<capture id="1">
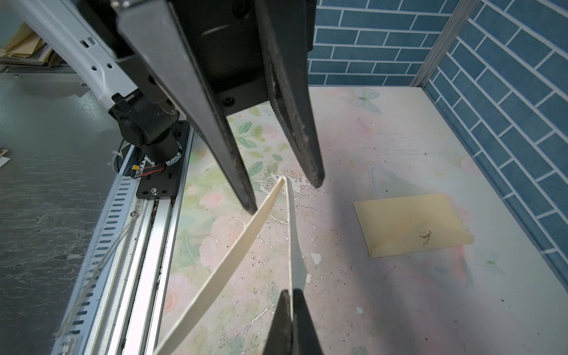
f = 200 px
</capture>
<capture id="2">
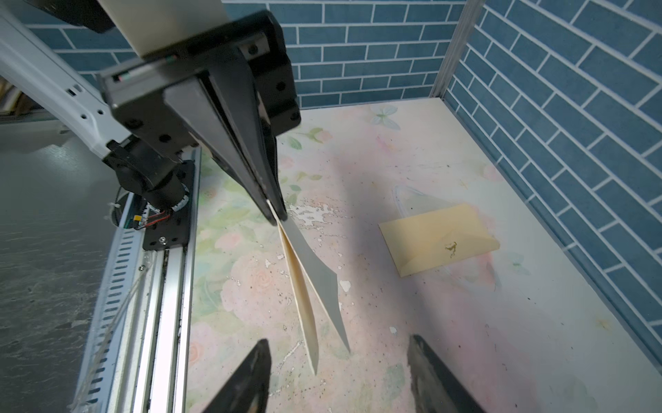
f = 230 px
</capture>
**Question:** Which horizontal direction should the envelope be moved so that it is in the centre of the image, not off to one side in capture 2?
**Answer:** left

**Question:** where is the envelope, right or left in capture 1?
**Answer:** right

